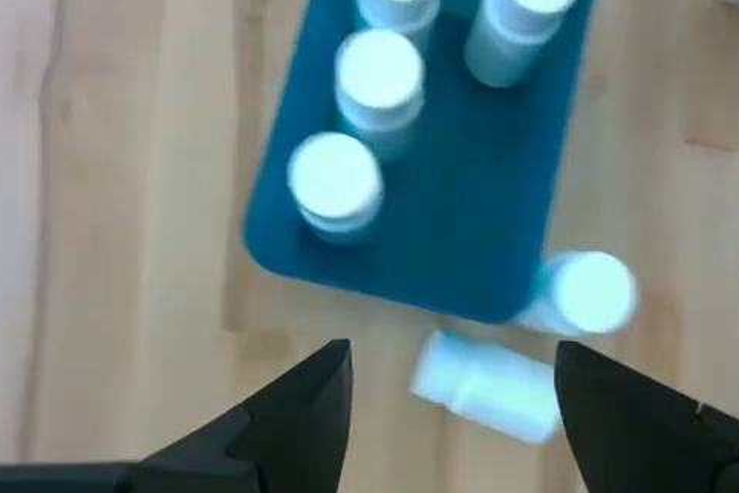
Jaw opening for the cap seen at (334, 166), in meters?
0.037 meters.
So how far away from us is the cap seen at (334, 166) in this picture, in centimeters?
20.2 centimeters.
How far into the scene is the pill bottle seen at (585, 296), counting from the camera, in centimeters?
21.3 centimeters.
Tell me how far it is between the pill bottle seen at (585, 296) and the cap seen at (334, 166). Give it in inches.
4.7 inches.
